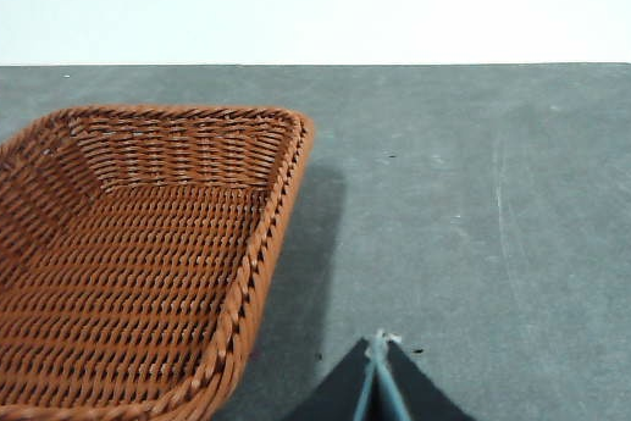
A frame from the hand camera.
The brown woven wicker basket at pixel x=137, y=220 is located 30.5 centimetres from the end effector's fingertips.
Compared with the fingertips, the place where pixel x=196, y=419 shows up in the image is lower.
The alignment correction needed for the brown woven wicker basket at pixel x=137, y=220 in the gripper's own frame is 16.9 centimetres to the left and 5.1 centimetres down.
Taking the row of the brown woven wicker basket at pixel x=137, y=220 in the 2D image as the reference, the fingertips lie below it.
